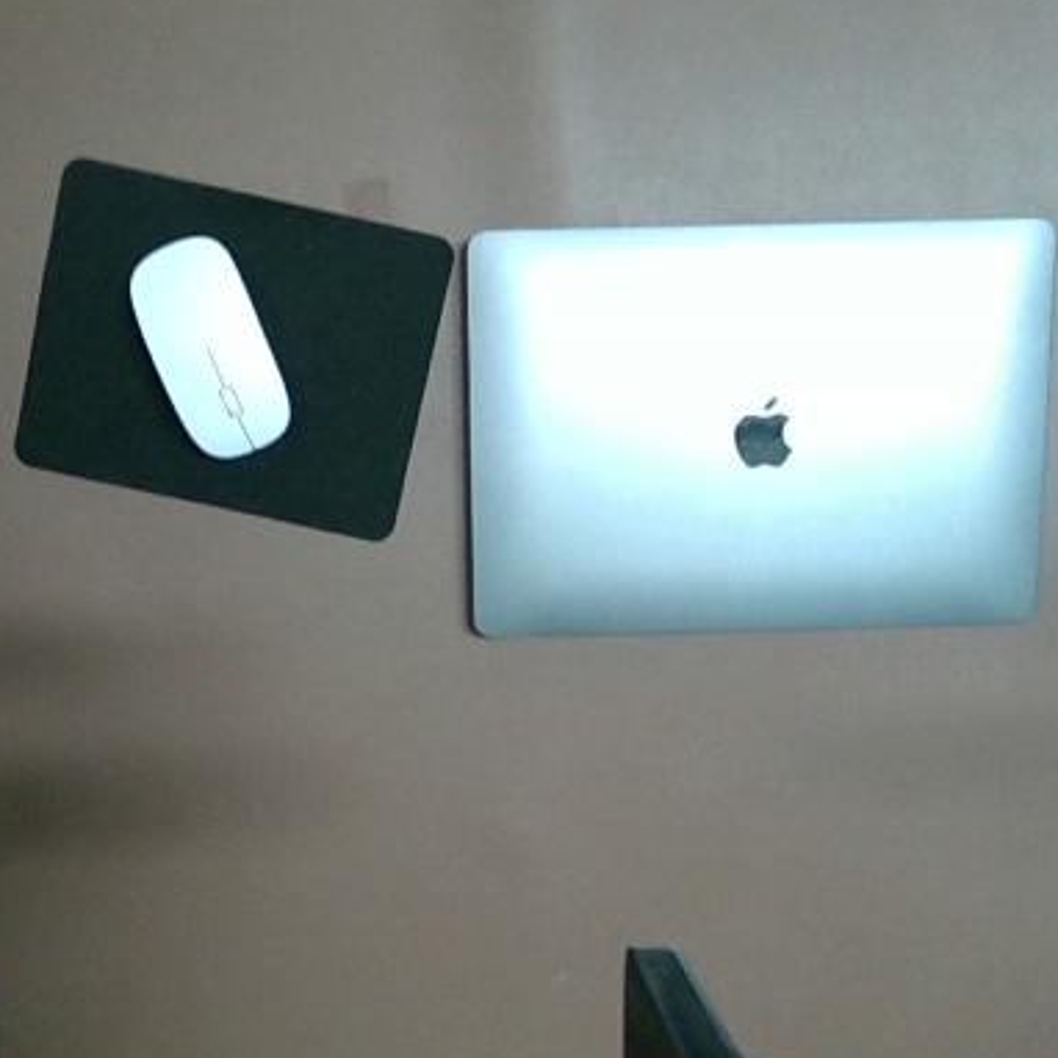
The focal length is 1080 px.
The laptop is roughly 20.8 cm across.
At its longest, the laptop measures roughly 30.2 cm.
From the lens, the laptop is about 56.0 cm away.
